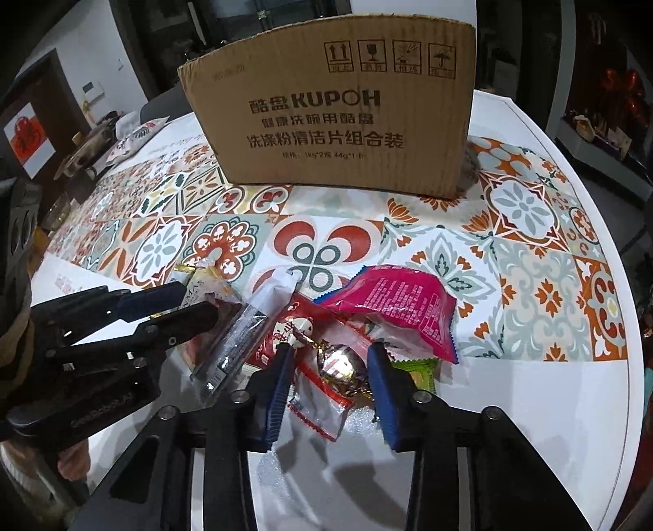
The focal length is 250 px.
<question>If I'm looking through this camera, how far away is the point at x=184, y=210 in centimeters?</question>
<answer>25.6 centimetres</answer>
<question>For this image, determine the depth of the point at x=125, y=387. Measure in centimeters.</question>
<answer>6.5 centimetres</answer>
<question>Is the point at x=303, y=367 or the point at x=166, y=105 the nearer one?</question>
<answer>the point at x=303, y=367</answer>
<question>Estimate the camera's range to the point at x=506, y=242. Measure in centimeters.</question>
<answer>16.5 centimetres</answer>
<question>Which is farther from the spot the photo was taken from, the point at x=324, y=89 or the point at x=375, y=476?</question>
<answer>the point at x=324, y=89</answer>
